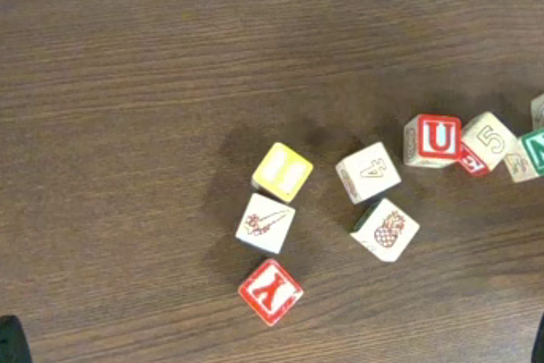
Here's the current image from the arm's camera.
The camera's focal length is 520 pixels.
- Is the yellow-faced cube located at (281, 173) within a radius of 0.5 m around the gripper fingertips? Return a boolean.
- true
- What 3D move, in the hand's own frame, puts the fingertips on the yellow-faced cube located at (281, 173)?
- left: 0.003 m, then down: 0.085 m, then forward: 0.228 m
